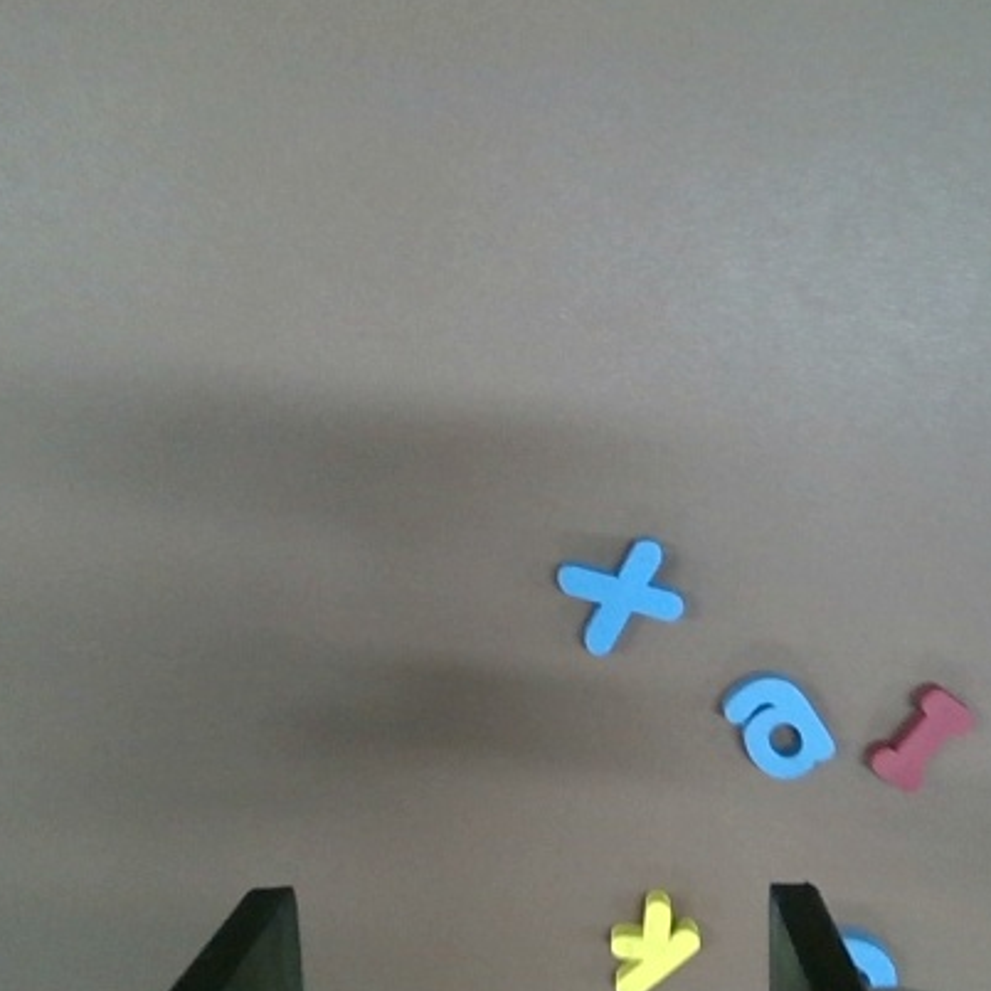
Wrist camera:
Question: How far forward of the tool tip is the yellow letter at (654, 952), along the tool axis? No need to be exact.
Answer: About 13 centimeters

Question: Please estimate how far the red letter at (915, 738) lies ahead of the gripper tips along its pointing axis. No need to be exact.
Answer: About 12 centimeters

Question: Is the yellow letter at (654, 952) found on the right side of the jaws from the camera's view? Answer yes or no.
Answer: Yes

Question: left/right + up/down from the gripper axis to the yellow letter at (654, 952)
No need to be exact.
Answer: Right: 3 centimeters; down: 8 centimeters

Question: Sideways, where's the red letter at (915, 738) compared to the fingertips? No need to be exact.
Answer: Right: 11 centimeters

